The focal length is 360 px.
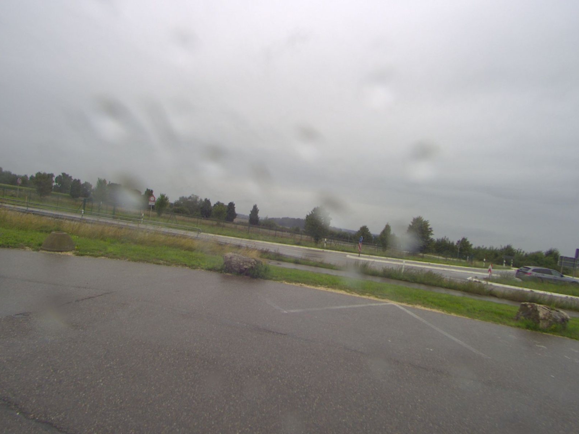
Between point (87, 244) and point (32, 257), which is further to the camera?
point (87, 244)

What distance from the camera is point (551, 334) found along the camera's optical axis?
700 cm

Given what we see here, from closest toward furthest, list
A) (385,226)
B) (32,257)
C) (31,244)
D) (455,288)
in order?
1. (32,257)
2. (31,244)
3. (455,288)
4. (385,226)

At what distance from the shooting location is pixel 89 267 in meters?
7.32

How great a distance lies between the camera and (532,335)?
270 inches

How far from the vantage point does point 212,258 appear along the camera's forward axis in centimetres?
1074

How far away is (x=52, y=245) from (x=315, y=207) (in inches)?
1426

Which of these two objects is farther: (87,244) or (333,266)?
(333,266)

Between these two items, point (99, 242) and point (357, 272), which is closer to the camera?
point (99, 242)

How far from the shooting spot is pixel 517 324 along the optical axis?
7464 mm

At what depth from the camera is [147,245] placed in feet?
37.0

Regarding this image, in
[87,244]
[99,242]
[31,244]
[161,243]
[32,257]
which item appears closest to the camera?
[32,257]

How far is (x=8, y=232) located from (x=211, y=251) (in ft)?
19.0

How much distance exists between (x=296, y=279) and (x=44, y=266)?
5515 millimetres

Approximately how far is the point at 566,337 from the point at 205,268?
7.77 metres

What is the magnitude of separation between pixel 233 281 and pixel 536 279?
2877 centimetres

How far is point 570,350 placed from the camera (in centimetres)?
604

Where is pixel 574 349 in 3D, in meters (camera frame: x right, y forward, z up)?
(4.66, 6.04, -2.10)

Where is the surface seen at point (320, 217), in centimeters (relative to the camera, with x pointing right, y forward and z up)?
(375, 4361, -13)

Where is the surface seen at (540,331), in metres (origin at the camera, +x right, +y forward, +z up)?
(4.95, 7.26, -2.18)

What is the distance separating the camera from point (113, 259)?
8510 mm

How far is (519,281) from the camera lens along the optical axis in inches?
1094

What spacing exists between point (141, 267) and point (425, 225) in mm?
47706
